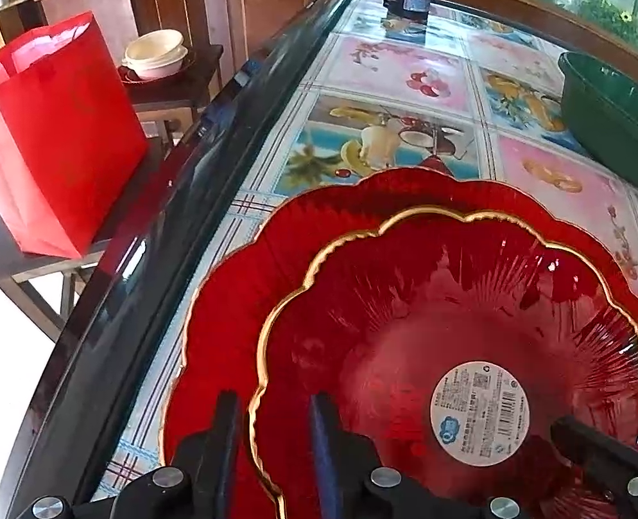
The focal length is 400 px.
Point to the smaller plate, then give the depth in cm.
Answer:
(404, 307), 16.0 cm

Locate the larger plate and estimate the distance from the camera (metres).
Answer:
(227, 302), 0.129 metres

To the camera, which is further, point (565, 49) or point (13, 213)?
point (565, 49)

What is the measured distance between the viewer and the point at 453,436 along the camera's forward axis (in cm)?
13.5

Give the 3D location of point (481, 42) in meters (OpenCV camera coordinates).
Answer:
(0.218, -0.289, 0.433)

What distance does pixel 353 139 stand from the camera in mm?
257

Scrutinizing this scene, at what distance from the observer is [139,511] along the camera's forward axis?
57 millimetres

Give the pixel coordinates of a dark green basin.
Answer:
(623, 116)

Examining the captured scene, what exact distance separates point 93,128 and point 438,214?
47.4 cm

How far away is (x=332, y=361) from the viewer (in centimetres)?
14.2

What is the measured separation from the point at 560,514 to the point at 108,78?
0.614m

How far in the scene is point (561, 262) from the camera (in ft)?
0.498

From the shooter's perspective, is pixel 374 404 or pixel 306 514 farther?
pixel 374 404

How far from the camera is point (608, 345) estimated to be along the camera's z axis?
0.136m

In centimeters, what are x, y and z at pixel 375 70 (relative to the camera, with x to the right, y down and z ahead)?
(5.4, -17.3, 33.1)

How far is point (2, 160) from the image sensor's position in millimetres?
363

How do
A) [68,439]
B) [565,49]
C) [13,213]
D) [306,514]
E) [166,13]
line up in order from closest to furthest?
[306,514]
[68,439]
[13,213]
[565,49]
[166,13]

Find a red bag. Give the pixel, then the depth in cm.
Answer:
(52, 133), 37.8 cm

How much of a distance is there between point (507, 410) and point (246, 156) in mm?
198

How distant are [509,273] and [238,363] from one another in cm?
12.0

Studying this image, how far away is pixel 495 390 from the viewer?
0.146 m
